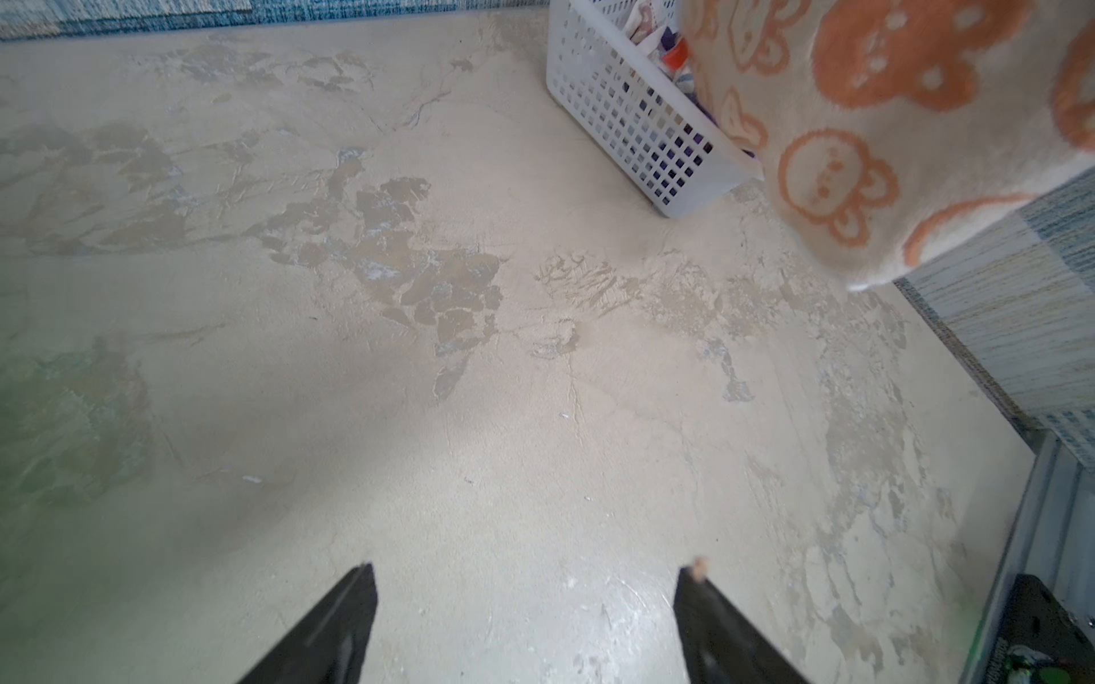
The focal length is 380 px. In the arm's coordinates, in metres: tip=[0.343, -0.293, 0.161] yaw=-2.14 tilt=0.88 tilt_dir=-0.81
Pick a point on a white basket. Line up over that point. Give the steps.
White basket: pixel (667, 146)
Going straight down, the gripper lands at: (453, 518)
Gap right in the picture ≈ 0.156 m
Gap up in the picture ≈ 0.264 m
Picture right, in the arm's axes = (cos(yaw), sin(yaw)) = (cos(-2.14), sin(-2.14)) = (-0.539, -0.842)
Picture up, in the arm's axes = (-sin(yaw), cos(yaw)) = (0.842, -0.539)
Move = gap right × picture right + gap up × picture up = 0.156 × (-0.539, -0.842) + 0.264 × (0.842, -0.539) = (0.138, -0.274) m
Goal = tip + move = (0.343, -0.293) + (0.138, -0.274) = (0.481, -0.567) m
Length of the move = √(0.138² + (-0.274)²) = 0.307 m
Lined up before moving (within 0.02 m)? 0.307 ≥ 0.02, so no
